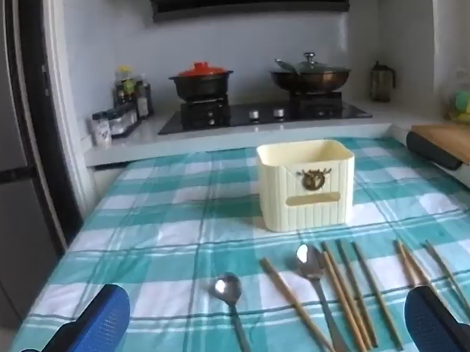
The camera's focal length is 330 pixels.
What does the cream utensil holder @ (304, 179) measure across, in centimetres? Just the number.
16.2
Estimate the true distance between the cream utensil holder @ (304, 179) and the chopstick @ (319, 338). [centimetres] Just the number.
26.8
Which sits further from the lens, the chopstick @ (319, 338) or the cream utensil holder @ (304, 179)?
cream utensil holder
